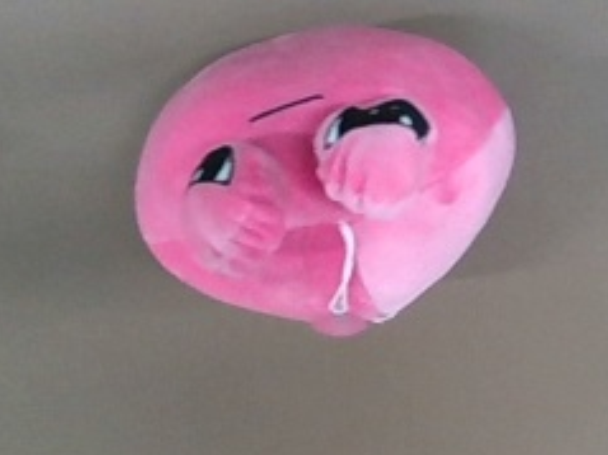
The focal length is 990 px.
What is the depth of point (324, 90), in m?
0.43
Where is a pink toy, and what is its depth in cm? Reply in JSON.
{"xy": [324, 176], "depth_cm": 38.4}
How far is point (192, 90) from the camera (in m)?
0.48
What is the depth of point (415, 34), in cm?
55.5
